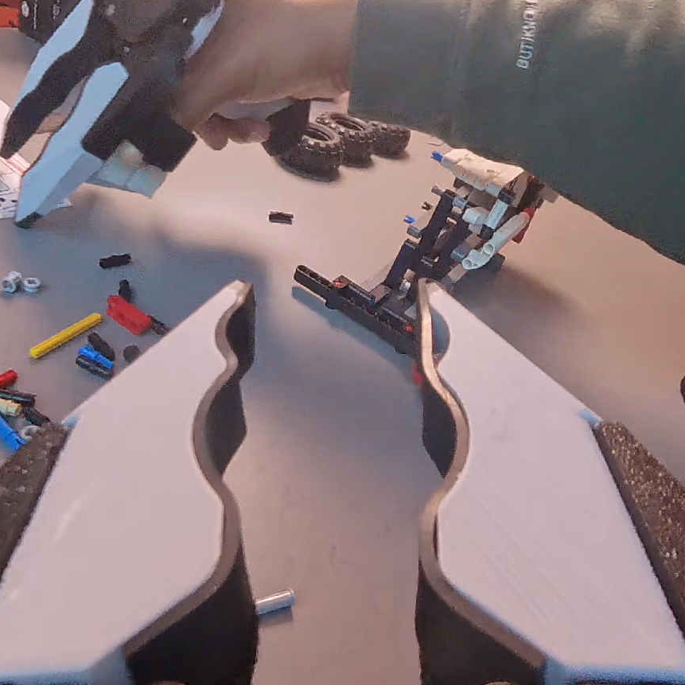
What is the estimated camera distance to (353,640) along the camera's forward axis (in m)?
0.212

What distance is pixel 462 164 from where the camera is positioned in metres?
0.382

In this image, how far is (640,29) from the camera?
29.2 centimetres

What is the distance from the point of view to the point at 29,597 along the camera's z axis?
6.9cm

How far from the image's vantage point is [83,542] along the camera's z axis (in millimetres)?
76

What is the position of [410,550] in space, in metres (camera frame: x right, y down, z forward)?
(0.027, 0.083, 0.249)

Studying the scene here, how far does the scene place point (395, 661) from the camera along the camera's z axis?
0.691 feet

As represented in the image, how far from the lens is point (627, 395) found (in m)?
0.393

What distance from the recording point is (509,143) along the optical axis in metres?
0.324
